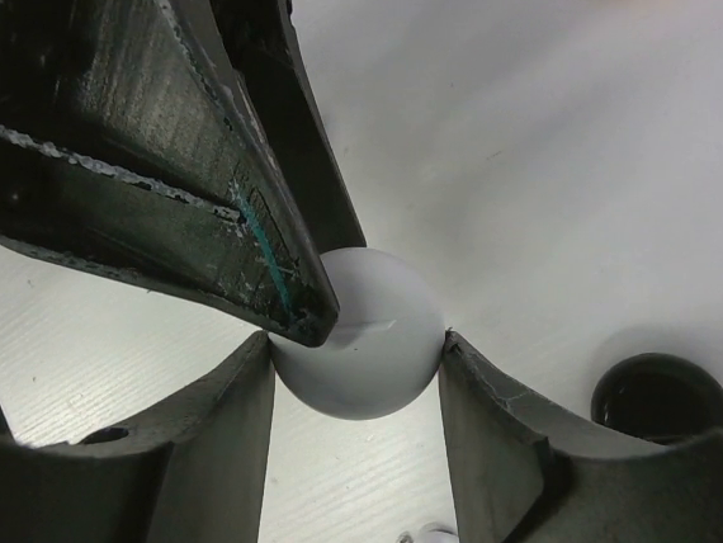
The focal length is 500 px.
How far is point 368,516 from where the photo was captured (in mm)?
235

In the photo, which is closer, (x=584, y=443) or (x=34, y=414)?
(x=584, y=443)

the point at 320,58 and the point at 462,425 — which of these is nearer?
the point at 462,425

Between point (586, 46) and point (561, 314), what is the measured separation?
0.116 meters

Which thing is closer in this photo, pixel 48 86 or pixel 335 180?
pixel 48 86

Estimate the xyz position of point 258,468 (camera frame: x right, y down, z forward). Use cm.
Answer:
(-2.3, 4.4, 10.9)

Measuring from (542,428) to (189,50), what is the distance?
89 mm

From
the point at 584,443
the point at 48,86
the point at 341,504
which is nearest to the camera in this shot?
the point at 584,443

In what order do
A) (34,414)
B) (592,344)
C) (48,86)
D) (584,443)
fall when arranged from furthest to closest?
(34,414) > (592,344) > (48,86) > (584,443)

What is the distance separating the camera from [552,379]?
0.213 metres

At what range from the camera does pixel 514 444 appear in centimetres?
7.0

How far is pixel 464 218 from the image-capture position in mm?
226

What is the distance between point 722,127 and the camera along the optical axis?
7.79 inches

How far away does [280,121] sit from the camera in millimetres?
146

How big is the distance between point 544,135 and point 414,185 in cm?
6.1

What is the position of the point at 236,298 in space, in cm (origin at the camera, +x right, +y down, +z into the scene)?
(-2.9, 0.6, 11.4)

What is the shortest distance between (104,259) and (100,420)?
217mm

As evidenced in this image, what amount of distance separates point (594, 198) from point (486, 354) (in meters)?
0.082

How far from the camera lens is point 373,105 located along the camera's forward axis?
241mm

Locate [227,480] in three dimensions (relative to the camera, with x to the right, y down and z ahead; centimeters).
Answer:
(-2.3, 3.6, 8.4)

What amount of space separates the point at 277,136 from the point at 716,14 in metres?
0.188

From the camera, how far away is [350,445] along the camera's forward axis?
0.239 m

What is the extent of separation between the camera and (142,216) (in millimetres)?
107
